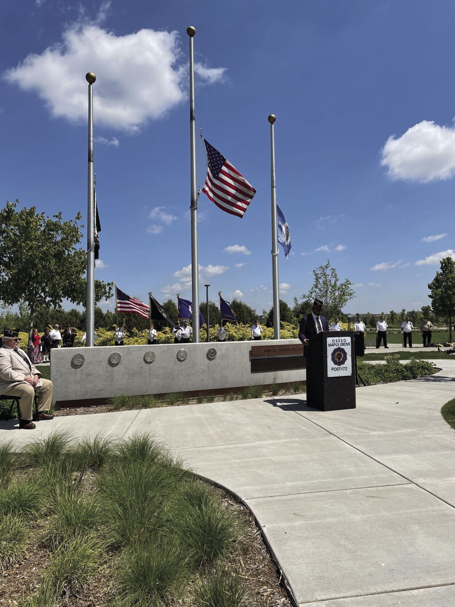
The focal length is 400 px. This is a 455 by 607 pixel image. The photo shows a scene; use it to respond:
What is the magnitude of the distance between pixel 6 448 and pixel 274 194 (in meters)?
9.98

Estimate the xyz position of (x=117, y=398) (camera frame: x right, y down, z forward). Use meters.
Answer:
(-2.18, 1.88, 7.97)

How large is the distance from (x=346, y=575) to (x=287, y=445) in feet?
8.80

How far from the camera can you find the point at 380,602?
230 cm

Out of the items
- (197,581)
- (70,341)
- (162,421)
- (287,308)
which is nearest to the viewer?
(197,581)

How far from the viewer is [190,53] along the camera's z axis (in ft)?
35.1

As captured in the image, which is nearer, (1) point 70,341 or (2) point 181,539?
(2) point 181,539

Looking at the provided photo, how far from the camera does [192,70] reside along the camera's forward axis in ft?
34.7

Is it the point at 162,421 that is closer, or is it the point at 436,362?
the point at 162,421

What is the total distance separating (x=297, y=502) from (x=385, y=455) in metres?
1.69

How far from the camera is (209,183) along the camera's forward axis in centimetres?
1046

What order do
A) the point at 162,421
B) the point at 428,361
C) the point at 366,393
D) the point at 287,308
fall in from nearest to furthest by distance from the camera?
the point at 162,421 < the point at 366,393 < the point at 428,361 < the point at 287,308

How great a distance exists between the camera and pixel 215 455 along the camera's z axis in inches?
192

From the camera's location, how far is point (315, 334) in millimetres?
7727

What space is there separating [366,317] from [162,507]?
3174 inches

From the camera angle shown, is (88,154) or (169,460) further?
(88,154)

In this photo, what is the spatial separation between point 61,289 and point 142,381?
52.3ft

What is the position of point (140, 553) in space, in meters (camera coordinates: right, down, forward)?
(-0.55, 1.58, 2.54)

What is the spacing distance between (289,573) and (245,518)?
79 cm

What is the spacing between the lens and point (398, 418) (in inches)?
256

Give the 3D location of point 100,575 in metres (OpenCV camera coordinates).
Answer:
(-0.79, 1.70, 2.51)

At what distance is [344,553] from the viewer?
109 inches

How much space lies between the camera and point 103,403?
8273 millimetres
